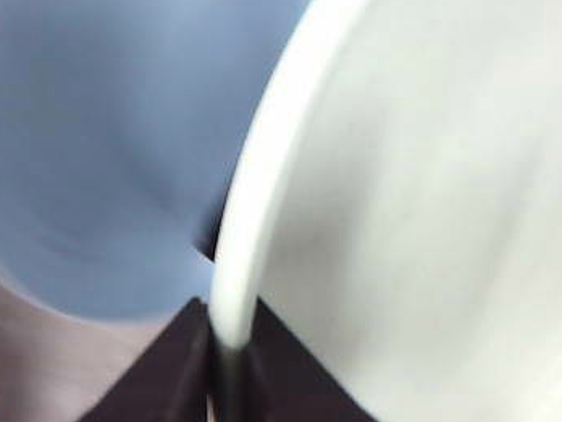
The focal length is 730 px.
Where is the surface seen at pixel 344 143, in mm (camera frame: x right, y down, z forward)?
(12, -13, 135)

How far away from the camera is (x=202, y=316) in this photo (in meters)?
0.118

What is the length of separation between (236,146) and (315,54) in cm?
22.1

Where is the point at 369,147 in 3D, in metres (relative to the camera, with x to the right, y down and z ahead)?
(0.017, -0.012, 0.140)

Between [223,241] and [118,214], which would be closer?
[223,241]

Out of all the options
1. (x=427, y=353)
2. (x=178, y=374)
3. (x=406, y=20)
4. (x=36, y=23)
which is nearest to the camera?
(x=178, y=374)

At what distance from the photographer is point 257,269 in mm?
104

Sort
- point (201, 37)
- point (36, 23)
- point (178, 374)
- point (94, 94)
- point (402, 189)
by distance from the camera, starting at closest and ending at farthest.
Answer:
1. point (178, 374)
2. point (402, 189)
3. point (36, 23)
4. point (94, 94)
5. point (201, 37)

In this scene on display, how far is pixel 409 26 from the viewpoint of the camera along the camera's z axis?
13.4 cm

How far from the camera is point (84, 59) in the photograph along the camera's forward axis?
0.843ft

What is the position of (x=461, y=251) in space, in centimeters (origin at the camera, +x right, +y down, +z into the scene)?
(4.2, 0.9, 17.5)

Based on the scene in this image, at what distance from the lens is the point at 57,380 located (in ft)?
1.201

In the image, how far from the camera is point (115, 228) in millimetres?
292

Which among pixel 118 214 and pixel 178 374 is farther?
pixel 118 214

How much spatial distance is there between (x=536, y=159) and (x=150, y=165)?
0.166m

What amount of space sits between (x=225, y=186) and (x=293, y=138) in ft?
0.734

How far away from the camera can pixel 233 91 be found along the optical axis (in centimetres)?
30.9

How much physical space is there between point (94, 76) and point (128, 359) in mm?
155

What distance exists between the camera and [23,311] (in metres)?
0.384

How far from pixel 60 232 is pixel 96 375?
117mm

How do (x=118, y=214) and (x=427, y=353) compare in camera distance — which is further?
(x=118, y=214)

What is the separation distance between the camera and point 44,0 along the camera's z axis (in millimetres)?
232

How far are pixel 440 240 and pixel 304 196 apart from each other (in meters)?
0.049
